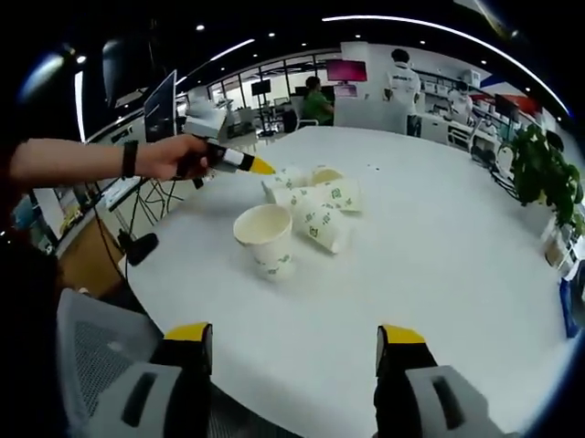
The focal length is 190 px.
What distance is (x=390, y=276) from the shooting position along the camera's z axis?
0.246 metres

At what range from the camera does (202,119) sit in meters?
0.250

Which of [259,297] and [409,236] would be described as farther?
[409,236]

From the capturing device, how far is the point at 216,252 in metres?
0.332

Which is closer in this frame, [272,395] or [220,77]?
[272,395]

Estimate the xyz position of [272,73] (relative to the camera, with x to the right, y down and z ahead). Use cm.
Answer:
(-54.2, -425.5, 379.4)

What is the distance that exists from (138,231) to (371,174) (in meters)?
1.965

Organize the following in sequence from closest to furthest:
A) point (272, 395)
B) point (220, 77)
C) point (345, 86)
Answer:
point (272, 395) < point (345, 86) < point (220, 77)

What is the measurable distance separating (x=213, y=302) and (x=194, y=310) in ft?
0.115

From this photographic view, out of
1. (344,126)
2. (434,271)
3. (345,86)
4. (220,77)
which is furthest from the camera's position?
(220,77)

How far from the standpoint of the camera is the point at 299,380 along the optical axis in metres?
0.163

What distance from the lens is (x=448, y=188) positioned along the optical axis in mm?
397

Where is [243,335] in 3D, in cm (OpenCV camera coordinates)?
(-6.2, 12.9, 21.2)

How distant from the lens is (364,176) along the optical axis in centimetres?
47.4

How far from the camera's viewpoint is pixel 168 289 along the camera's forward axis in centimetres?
27.7

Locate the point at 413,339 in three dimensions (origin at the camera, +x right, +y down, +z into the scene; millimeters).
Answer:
(61, 54, 72)

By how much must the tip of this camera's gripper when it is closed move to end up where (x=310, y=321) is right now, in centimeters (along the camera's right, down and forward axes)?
(1.0, 5.4, 8.9)

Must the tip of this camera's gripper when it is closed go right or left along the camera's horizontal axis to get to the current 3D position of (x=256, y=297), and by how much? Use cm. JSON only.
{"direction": "left", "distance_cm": 6.2}

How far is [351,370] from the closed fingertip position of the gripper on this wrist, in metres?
0.113

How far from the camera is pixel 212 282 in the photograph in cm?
28.1

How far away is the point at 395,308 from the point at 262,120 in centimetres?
480.2

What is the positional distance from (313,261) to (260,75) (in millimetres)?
5679

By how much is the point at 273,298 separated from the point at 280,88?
17.849 ft

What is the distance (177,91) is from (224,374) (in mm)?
6582

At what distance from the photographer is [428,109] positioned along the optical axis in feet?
9.220

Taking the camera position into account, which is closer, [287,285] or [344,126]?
[287,285]

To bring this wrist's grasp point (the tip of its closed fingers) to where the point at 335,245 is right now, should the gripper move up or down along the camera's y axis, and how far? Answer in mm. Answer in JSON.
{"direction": "up", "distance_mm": 38}
